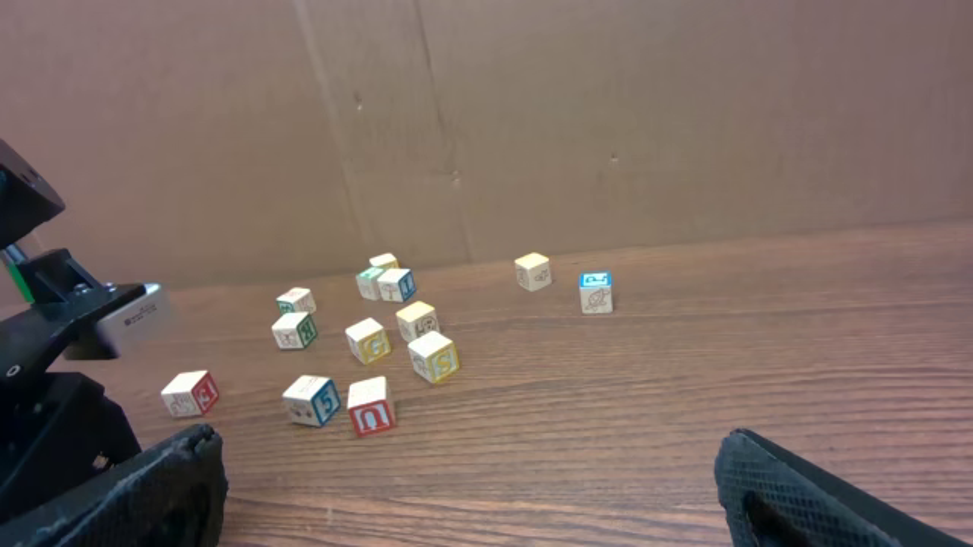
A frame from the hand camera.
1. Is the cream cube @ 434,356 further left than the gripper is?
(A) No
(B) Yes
B
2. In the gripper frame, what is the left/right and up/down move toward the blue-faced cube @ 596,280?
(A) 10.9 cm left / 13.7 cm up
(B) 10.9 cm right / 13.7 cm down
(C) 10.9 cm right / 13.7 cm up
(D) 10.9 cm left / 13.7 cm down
B
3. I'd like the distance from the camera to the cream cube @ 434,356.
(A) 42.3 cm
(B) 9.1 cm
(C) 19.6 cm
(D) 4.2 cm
A
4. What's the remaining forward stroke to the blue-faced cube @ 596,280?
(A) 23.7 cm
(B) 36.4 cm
B
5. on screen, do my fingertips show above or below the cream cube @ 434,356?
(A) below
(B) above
A
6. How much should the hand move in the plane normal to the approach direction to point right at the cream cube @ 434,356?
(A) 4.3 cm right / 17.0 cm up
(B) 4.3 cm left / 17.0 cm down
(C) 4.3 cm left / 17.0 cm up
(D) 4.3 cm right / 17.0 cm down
B
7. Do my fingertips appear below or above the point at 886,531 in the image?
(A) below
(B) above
B
